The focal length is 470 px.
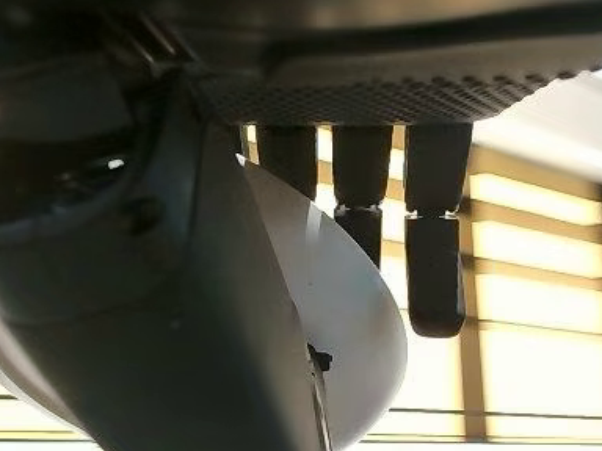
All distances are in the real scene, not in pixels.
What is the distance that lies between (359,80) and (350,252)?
5.2 centimetres

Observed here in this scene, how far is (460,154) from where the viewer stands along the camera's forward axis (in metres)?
0.141

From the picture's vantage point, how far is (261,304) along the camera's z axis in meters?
0.069

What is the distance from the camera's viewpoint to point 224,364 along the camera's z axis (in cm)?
6.2

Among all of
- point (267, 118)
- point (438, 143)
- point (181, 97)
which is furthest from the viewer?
point (438, 143)

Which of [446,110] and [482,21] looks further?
[446,110]

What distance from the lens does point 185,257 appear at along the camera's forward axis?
57 mm

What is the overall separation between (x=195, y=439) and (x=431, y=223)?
9.8 centimetres

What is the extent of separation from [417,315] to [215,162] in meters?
0.098

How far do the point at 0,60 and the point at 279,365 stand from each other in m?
0.051

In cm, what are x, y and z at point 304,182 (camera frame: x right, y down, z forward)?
(0.1, -1.3, 15.2)

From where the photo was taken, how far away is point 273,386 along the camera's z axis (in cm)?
6.9

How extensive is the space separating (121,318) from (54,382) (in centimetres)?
1.5

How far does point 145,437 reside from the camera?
6.3cm

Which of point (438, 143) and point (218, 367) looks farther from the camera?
point (438, 143)

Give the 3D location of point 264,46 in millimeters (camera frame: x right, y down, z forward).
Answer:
(-4, -20, 58)

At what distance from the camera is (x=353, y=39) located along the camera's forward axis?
2.46 inches

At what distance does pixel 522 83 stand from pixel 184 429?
75 millimetres

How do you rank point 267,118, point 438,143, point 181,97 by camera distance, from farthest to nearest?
point 438,143 > point 267,118 > point 181,97

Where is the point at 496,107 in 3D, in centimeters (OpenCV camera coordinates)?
(3.6, -2.1, 9.1)

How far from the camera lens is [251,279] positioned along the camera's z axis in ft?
0.222

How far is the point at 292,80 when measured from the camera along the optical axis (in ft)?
0.215
